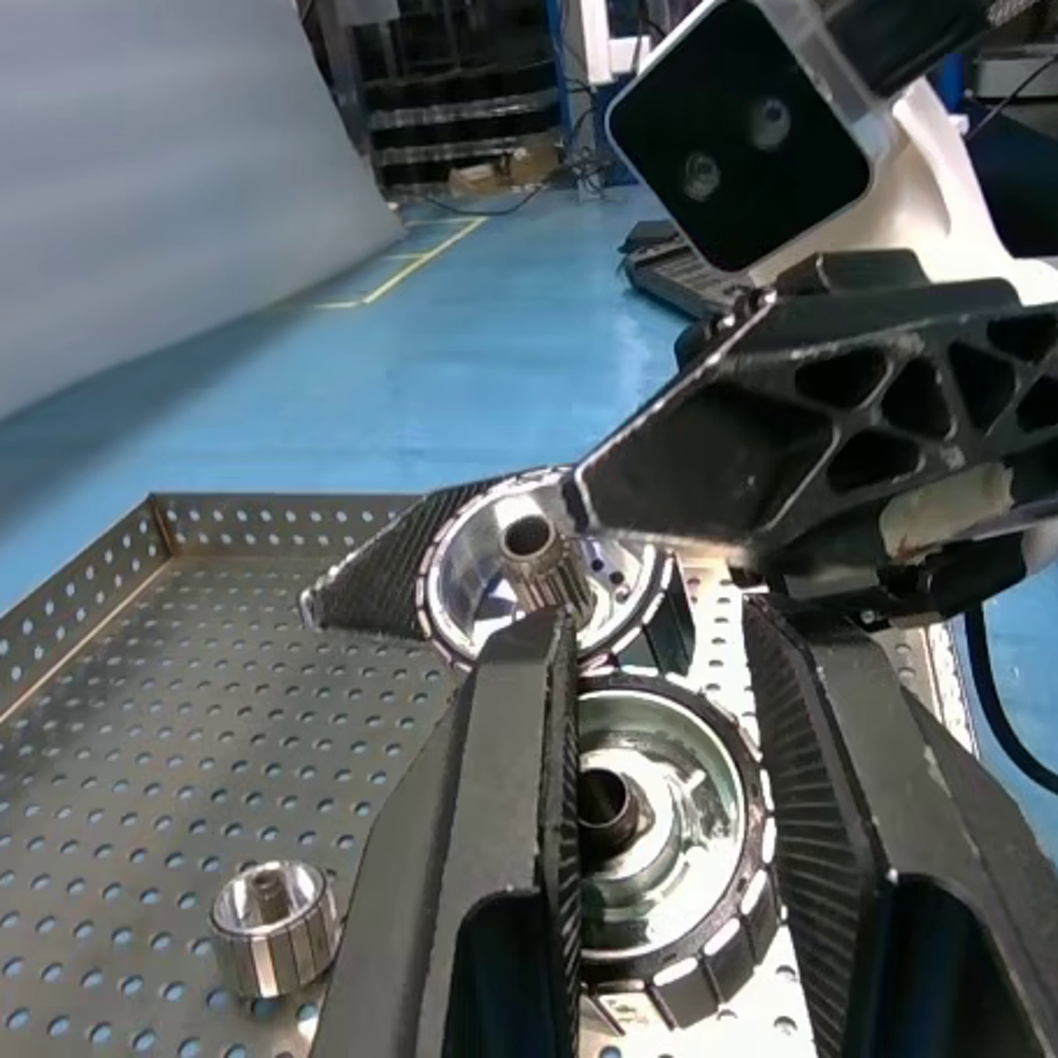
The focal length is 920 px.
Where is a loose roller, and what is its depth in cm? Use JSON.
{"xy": [273, 921], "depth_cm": 24.6}
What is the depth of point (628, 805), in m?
0.092
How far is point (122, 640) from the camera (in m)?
0.401
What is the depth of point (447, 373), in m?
0.697
